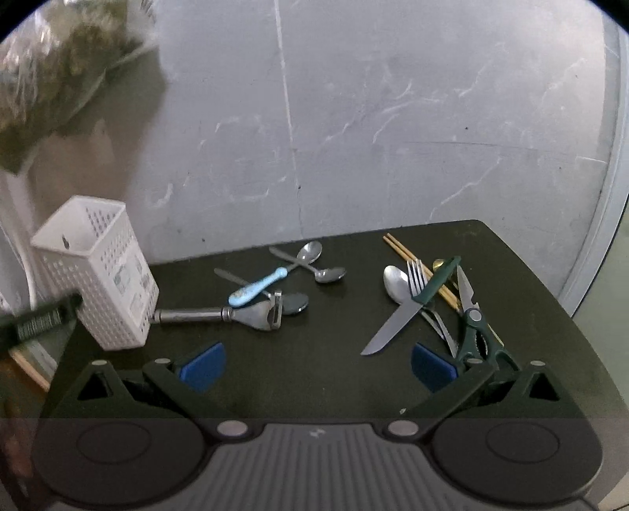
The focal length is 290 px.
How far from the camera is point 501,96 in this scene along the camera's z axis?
1.080 ft

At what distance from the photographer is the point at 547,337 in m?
0.263

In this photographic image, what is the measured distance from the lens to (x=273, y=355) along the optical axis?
11.47 inches

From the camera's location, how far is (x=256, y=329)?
31.8 cm

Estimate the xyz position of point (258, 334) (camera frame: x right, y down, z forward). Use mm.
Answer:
(-64, 69, 313)

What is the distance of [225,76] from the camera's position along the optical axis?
0.292 meters

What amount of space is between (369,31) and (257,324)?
1.270 ft

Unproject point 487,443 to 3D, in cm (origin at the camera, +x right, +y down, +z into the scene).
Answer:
(3.4, 3.5, 4.4)

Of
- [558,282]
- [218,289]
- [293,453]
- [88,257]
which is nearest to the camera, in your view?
[293,453]

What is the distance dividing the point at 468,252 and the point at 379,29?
0.340 m

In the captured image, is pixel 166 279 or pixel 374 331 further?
pixel 166 279

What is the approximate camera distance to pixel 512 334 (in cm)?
27.6

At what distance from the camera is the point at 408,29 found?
27.1cm

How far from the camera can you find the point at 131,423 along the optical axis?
0.148 feet

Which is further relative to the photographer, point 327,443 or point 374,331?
point 374,331

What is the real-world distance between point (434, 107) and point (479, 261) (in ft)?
0.755

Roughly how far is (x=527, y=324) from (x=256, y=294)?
0.336 metres

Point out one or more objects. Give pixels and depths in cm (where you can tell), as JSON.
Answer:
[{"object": "utensil caddy", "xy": [99, 274], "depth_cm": 23.4}, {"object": "table", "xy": [315, 369], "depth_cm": 27.5}, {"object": "chopsticks", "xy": [408, 254]}, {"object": "knife", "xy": [413, 310], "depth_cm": 31.5}]
